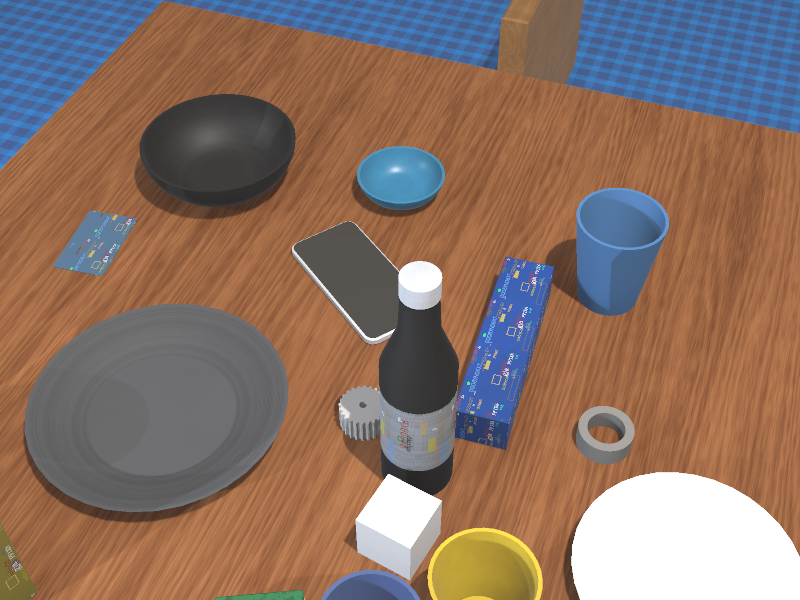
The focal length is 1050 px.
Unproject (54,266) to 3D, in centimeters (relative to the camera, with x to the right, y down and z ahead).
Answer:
(-34.5, -3.3, 104.9)

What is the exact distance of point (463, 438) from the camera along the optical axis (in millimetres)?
904

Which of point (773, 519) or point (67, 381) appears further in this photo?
point (67, 381)

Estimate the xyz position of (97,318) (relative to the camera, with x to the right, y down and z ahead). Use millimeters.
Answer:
(-288, 18, 1003)

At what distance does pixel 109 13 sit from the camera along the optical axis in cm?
273.2

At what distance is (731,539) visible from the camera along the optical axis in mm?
832

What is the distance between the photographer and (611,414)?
901mm

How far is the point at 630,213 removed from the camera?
0.989 meters

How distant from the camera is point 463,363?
0.964m

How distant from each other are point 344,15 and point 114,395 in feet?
6.469

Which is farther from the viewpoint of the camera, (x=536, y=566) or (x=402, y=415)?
(x=402, y=415)

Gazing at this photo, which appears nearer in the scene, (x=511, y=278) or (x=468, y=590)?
(x=468, y=590)

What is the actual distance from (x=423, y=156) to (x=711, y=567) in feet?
1.721

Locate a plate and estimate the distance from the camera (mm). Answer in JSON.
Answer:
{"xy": [156, 407], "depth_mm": 925}

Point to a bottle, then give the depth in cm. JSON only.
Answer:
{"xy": [418, 385], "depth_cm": 76.1}

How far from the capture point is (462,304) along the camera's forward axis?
1.014 meters

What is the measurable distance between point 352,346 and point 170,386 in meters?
0.169

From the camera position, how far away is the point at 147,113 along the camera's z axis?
122.0 centimetres

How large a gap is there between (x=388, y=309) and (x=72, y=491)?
12.96 inches
